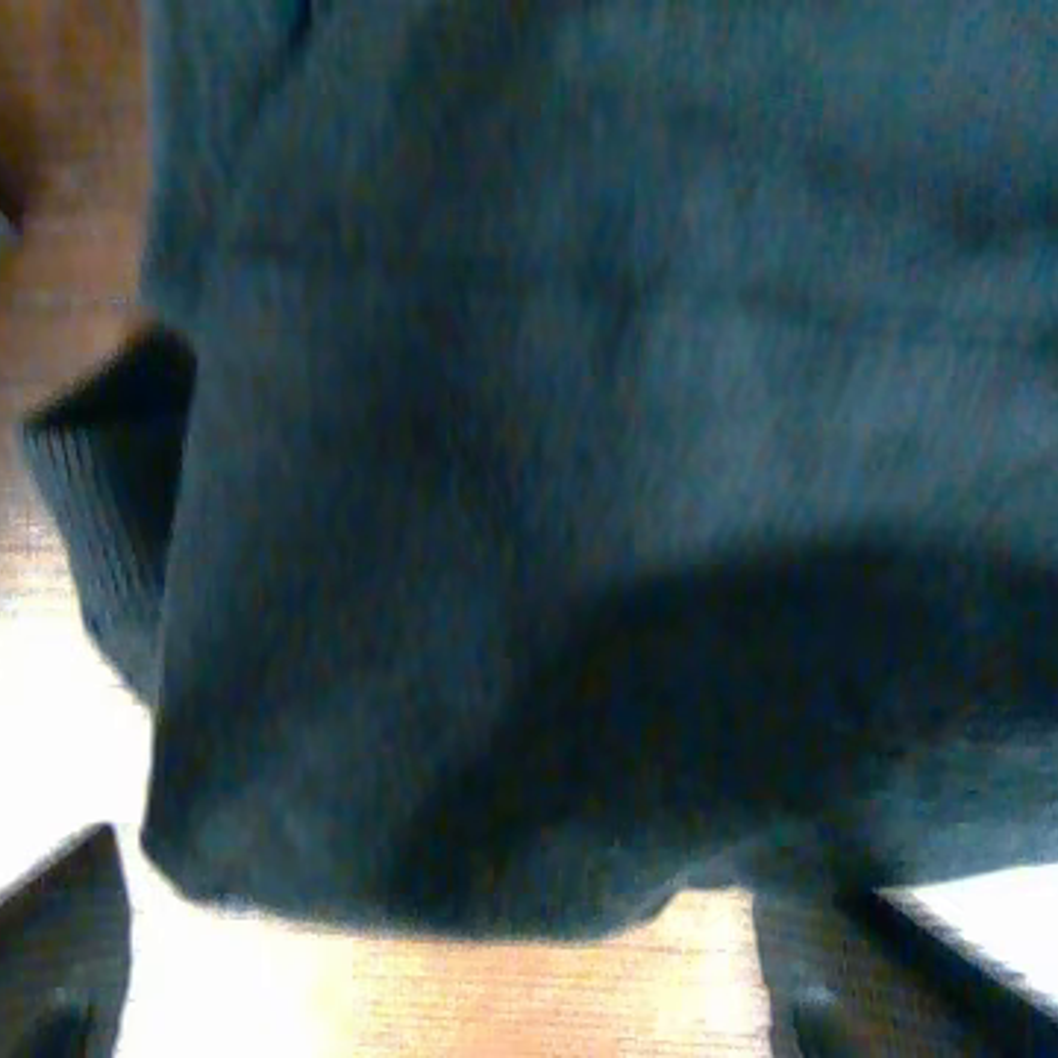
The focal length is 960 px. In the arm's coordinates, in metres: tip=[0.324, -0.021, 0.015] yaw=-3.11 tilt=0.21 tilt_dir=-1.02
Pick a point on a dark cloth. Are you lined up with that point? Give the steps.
Dark cloth: at (756, 380)
Where the gripper would land: (440, 868)
Error right in the image ≈ 0.027 m
Error up in the image ≈ 0.048 m
Image right, in the arm's axes = (cos(yaw), sin(yaw)) = (cos(-3.11), sin(-3.11)) = (-1.000, -0.032)
Image up, in the arm's axes = (-sin(yaw), cos(yaw)) = (0.032, -1.000)
Move = error right × image right + error up × image up = 0.027 × (-1.000, -0.032) + 0.048 × (0.032, -1.000) = (-0.025, -0.049) m
Target = tip + move = (0.324, -0.021) + (-0.025, -0.049) = (0.299, -0.070) m
Length of the move = √((-0.025)² + (-0.049)²) = 0.055 m
Lined up (within 0.02 m)? 0.055 ≥ 0.02, so no
